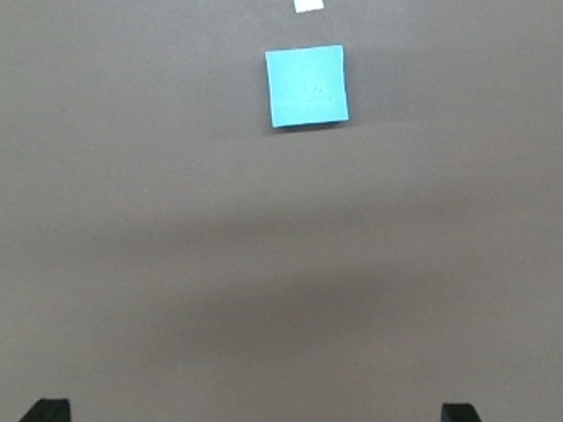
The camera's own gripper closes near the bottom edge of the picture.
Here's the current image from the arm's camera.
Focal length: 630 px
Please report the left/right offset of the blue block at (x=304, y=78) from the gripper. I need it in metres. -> right: 0.016 metres
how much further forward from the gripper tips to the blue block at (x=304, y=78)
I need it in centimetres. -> about 38.4 centimetres
